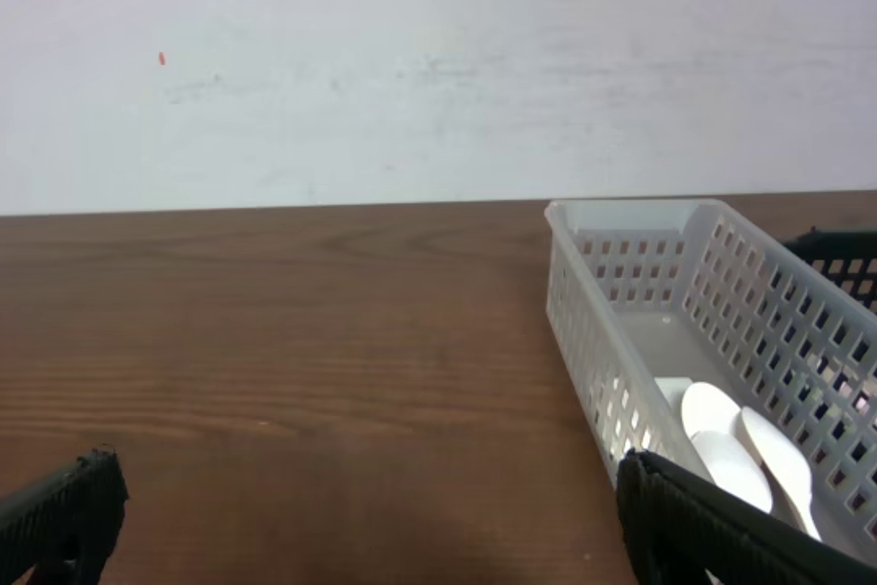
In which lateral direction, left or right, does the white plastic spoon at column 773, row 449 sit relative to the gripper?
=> Right.
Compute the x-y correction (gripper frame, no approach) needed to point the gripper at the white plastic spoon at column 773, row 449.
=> 21.6 centimetres to the right, then 12.3 centimetres down.
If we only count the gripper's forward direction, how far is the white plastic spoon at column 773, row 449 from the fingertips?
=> Roughly 14.1 centimetres.
